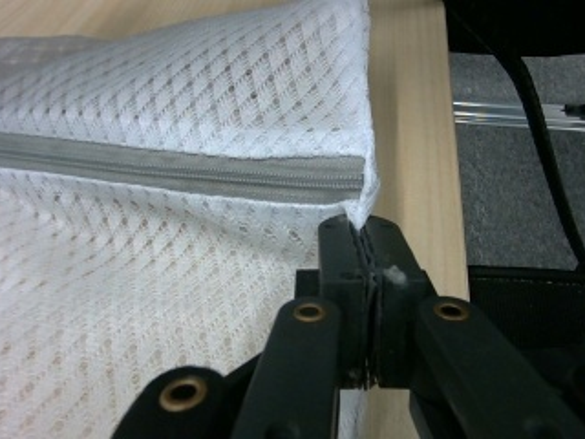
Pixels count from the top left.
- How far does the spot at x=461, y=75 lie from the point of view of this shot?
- 121.8cm
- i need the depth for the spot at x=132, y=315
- 11.0cm
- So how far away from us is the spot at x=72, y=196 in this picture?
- 14.2cm
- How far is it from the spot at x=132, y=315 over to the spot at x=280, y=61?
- 9.1cm
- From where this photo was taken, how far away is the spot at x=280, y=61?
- 13.3cm
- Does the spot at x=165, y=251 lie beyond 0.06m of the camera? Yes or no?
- Yes
